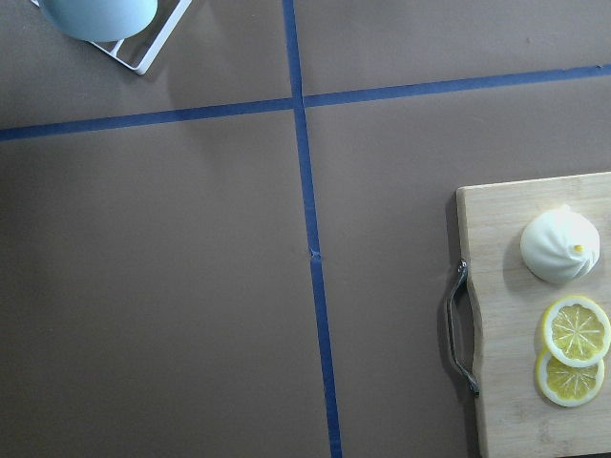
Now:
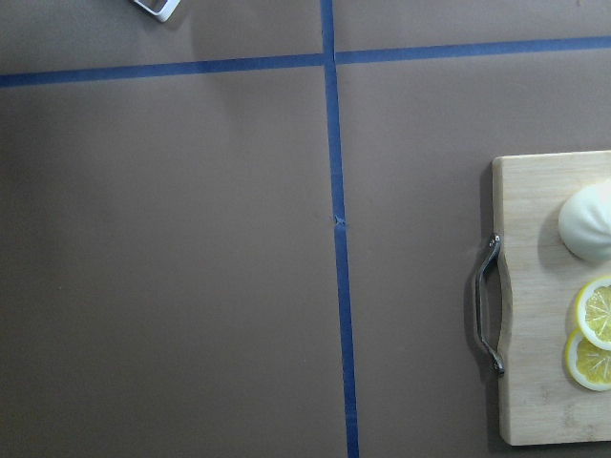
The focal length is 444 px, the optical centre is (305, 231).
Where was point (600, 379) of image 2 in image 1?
[571, 395]
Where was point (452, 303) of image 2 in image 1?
[426, 328]
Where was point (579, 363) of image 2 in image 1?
[549, 380]
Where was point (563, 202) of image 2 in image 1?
[524, 228]
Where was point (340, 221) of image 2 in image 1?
[315, 254]
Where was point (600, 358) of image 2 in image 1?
[569, 375]
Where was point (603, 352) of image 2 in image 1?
[572, 369]
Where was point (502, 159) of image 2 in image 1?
[464, 189]
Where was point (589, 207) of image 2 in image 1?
[546, 232]
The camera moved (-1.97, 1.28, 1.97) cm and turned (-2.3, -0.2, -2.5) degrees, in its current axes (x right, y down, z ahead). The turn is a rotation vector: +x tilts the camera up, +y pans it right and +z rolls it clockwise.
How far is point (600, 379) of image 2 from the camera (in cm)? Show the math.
Match in image 1: (571, 395)
Lens distortion: small
Without the rotation = (571, 395) rotated by (2.3, 0.2, 2.5) degrees = (562, 387)
Parallax in x = 562 - 600 = -38 px
Pixels from centre = 562 - 305 = 257 px
Depth = (focal length · move right - pixels from centre · move ahead) / parallax = (444 · (-1.97) - 257 · 1.97) / (-38) = (-874.68 - 506.29) / (-38) = -1380.97 / (-38) = 36.3 cm
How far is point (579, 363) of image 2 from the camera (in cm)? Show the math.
Match in image 1: (549, 380)
Lens distortion: small
Without the rotation = (549, 380) rotated by (2.3, 0.2, 2.5) degrees = (542, 371)
Parallax in x = 542 - 579 = -37 px
Pixels from centre = 542 - 305 = 237 px
Depth = (focal length · move right - pixels from centre · move ahead) / parallax = (444 · (-1.97) - 237 · 1.97) / (-37) = (-874.68 - 466.89) / (-37) = -1341.57 / (-37) = 36.3 cm
